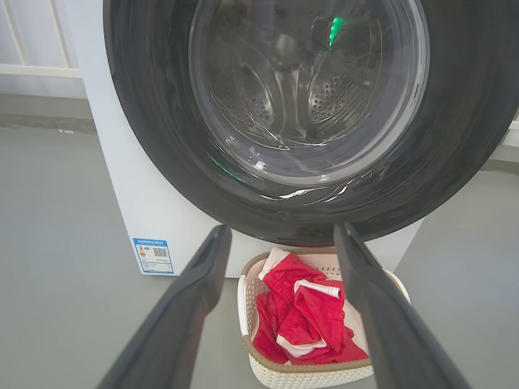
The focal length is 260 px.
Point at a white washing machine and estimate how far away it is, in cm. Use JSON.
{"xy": [348, 136], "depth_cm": 45.0}
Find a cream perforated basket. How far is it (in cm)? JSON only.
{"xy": [278, 376], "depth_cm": 41.8}
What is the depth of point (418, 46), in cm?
34.6
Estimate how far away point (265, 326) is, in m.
0.488
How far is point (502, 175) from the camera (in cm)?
138.1
